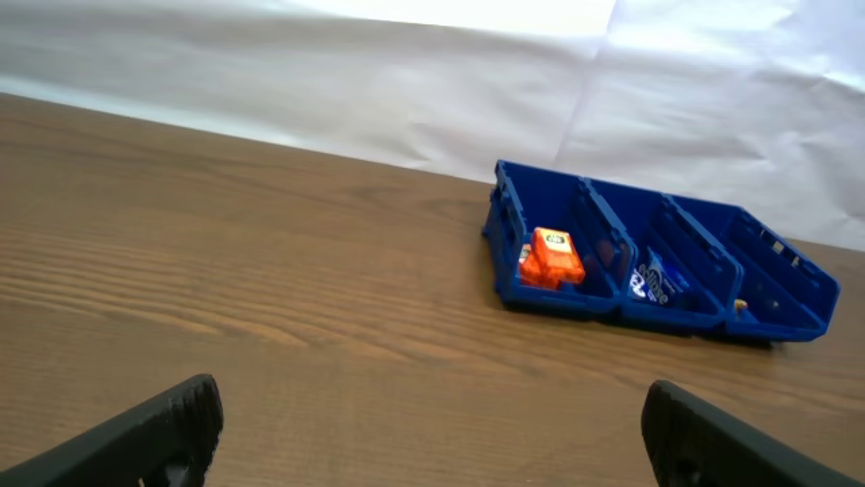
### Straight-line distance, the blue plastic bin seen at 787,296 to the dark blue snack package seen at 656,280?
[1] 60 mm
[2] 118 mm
2

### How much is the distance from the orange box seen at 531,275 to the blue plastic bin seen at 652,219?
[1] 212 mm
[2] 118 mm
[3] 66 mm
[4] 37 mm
1

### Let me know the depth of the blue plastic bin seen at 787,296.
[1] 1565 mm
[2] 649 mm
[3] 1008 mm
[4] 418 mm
4

